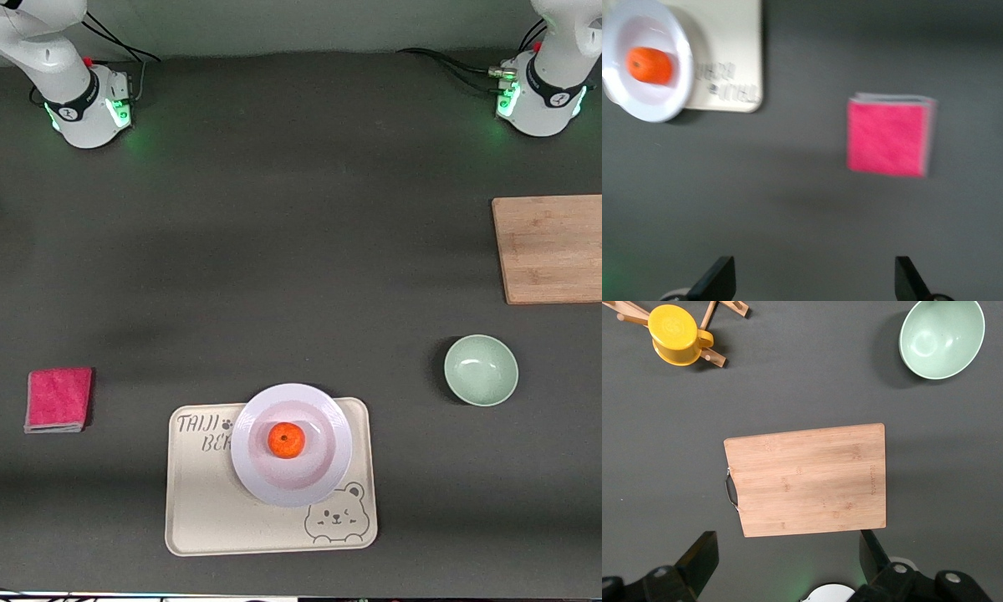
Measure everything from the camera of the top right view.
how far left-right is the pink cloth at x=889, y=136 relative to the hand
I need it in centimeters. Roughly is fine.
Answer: My estimate is 11 centimeters to the right.
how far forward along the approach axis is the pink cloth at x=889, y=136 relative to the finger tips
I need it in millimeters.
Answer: About 263 millimeters.
